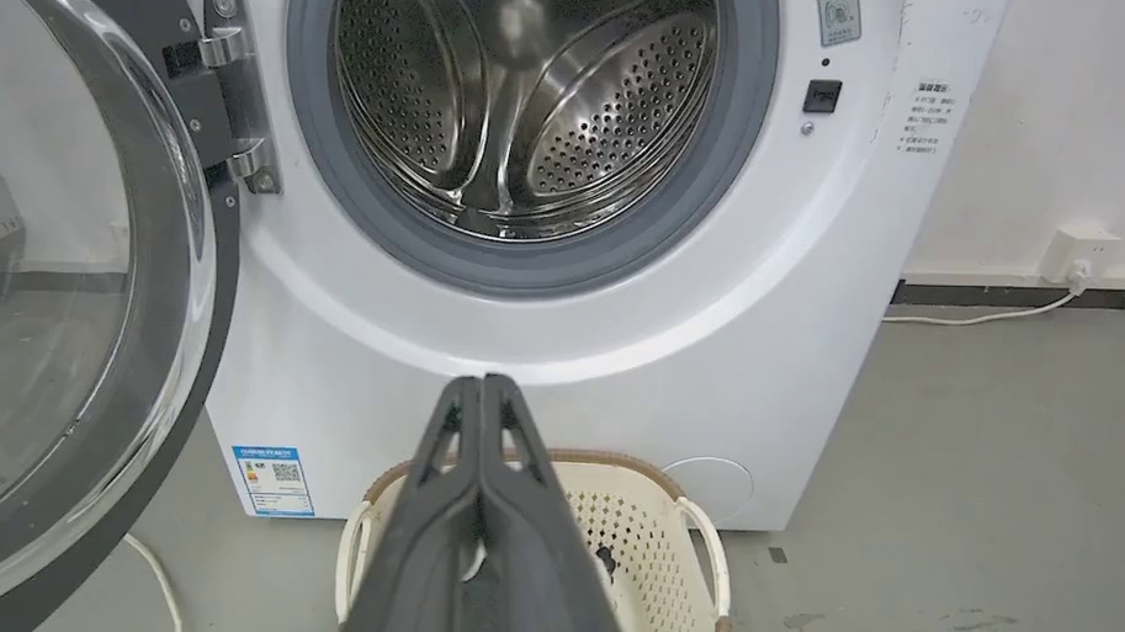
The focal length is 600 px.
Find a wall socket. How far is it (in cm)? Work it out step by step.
Position in the image: (1078, 245)
Edge pixels: (1051, 242), (1104, 269)
Size in pixels = √((1104 - 1051)² + (269 - 242)²) = 59 px
True size ≈ 10.1 cm
Distance from the camera = focal length × true size / size in pixels = 600 × 10.1 / 59 = 102.7 cm
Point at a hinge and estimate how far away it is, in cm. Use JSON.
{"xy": [231, 60], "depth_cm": 39.9}
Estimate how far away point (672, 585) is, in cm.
53.5
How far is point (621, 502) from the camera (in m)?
0.593
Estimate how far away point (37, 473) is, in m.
0.331
